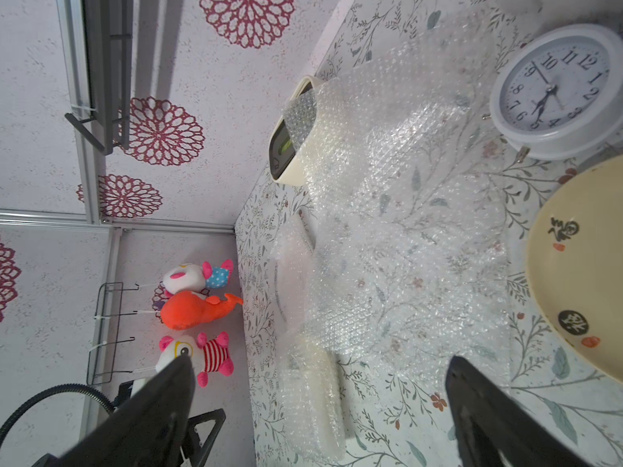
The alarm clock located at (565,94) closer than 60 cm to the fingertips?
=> yes
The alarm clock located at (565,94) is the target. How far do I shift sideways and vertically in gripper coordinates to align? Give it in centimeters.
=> The alignment correction needed for the alarm clock located at (565,94) in the gripper frame is 18.3 cm to the right and 7.5 cm up.
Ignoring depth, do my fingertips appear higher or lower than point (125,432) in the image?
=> In the image, the fingertips appear higher than point (125,432).
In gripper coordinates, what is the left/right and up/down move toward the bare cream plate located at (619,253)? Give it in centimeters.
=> The in-plane displacement from the gripper axis to the bare cream plate located at (619,253) amounts to 22.2 cm to the right and 2.4 cm down.
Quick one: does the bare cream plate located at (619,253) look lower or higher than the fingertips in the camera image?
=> The bare cream plate located at (619,253) is higher in the camera image.
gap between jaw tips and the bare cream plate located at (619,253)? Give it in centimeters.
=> The fingertips are 24.8 cm from the bare cream plate.
